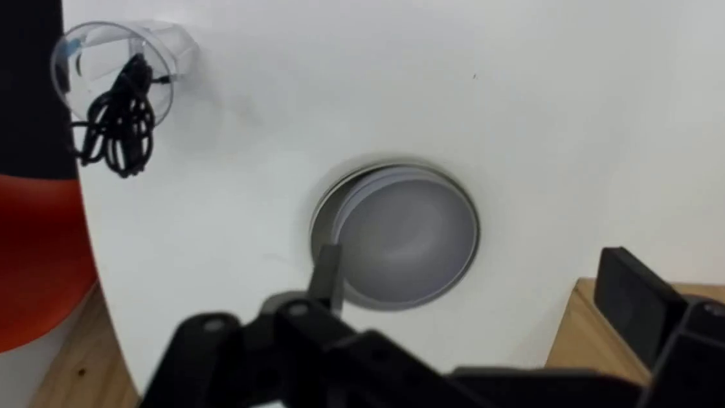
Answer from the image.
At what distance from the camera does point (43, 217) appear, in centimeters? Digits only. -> 90.2
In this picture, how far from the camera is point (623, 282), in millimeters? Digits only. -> 140
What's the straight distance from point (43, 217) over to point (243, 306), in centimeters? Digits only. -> 47.4
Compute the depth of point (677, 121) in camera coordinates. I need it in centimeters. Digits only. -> 58.2
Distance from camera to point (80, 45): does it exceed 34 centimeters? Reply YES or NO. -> YES
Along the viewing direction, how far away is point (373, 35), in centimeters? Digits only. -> 53.1
